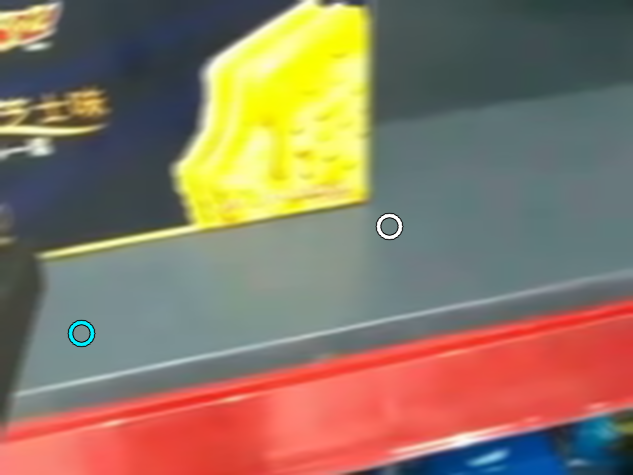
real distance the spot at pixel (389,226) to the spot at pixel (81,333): 12.2 centimeters
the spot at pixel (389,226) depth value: 31.0 centimeters
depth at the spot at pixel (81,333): 26.4 centimeters
